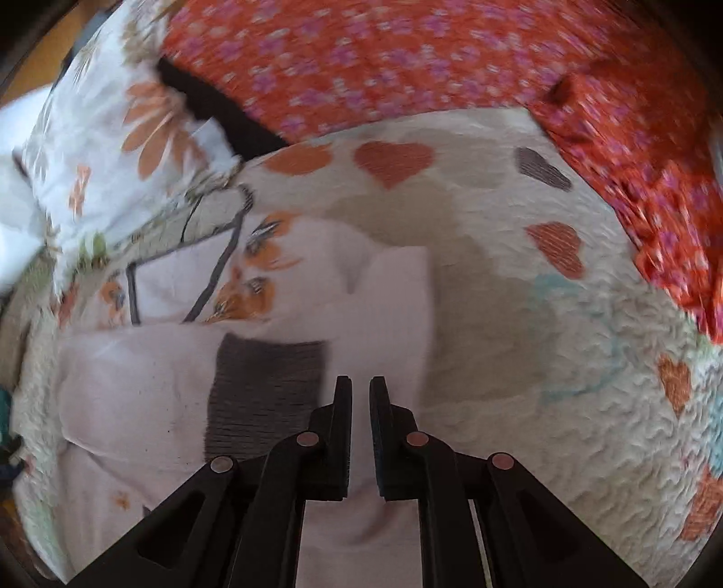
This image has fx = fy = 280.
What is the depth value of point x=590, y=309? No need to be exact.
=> 16cm
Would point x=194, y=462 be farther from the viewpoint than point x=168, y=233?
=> no
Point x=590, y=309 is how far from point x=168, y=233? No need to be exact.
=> 43cm
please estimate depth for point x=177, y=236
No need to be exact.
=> 27cm
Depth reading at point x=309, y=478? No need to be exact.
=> 6cm
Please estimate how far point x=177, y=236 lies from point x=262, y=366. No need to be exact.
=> 23cm
